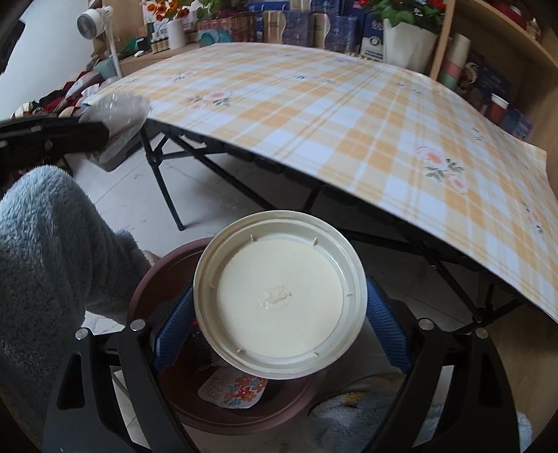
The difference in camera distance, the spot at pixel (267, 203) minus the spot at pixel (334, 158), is 18.4 cm.
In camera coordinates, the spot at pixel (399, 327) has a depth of 6.9 cm.
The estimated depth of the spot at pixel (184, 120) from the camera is 20.1 cm.
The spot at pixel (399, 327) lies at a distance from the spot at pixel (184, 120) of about 24.8 cm.
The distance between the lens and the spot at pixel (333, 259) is 12.1 cm.
